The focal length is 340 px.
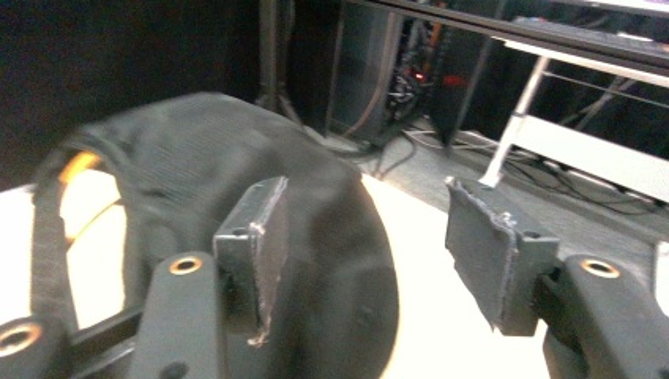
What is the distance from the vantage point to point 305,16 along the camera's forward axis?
1481mm

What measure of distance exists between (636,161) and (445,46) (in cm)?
104.1

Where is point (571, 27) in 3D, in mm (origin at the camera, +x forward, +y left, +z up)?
(1208, -845, 573)

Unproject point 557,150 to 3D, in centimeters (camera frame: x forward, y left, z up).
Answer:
(152.4, -100.1, 17.1)

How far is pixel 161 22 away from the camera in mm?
1277

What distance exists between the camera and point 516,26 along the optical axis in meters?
0.985

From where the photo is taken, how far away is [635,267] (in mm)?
1376

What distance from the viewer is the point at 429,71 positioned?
1968 mm

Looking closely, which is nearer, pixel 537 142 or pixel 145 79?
pixel 145 79

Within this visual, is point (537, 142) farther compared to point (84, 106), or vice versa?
point (537, 142)

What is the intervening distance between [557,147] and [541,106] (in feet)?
1.086

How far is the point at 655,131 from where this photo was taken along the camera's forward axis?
154.2cm

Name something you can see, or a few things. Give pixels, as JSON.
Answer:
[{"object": "cap", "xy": [316, 206]}]

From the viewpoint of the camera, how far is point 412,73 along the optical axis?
1855 mm

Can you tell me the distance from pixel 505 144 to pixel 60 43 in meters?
1.741

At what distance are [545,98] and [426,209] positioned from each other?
1.579 m

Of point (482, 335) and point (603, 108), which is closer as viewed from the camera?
point (482, 335)

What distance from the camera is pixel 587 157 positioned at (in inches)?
57.60
